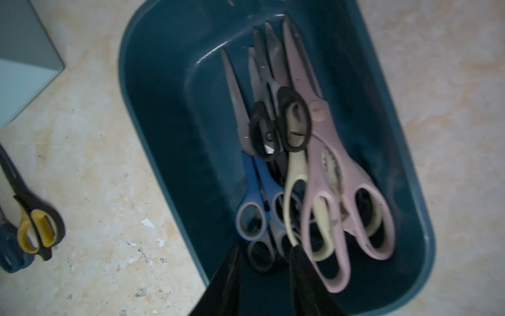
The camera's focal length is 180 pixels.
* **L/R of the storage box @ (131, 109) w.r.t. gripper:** left
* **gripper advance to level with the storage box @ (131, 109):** 70 mm
